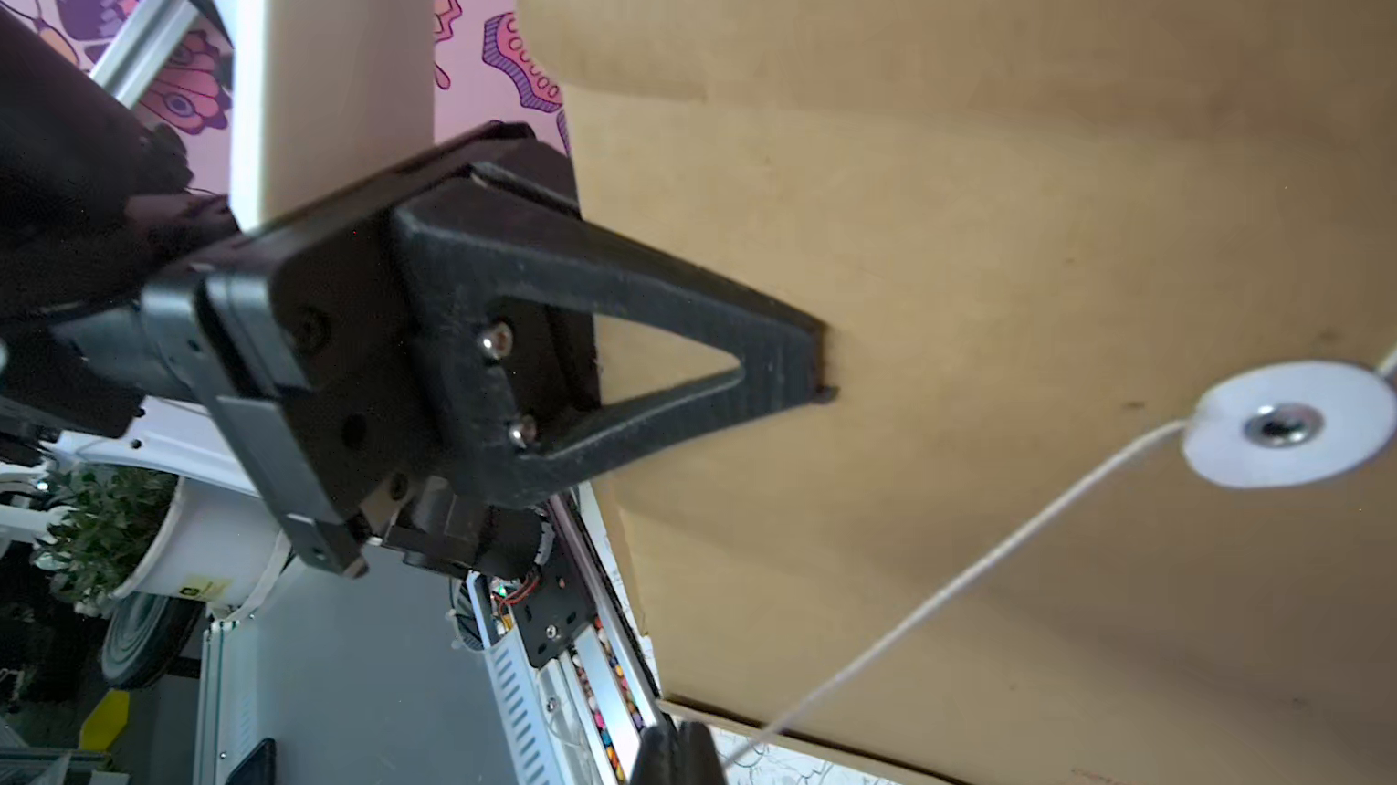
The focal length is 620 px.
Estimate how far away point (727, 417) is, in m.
0.120
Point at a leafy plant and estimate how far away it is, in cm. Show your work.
Pixel: (119, 499)
Opposite edges: (50, 530), (151, 541)
Apparent size = √((151 − 50)² + (541 − 530)²) = 102 px
Actual size ≈ 11.3 cm
Depth = focal length × actual size / apparent size = 620 × 11.3 / 102 = 68.7 cm
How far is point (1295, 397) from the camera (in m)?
0.085
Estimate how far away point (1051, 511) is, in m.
0.116
